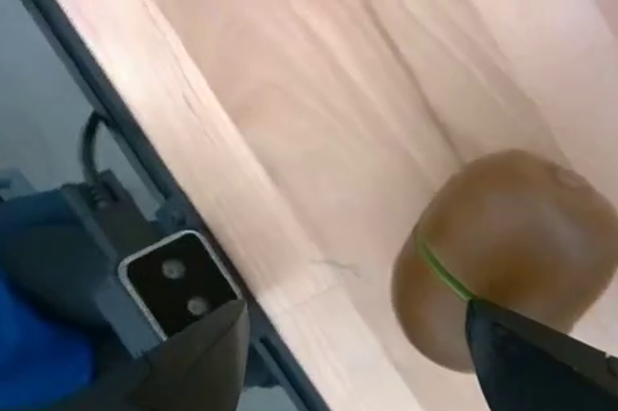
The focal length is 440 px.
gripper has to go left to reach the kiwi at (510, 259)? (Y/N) N
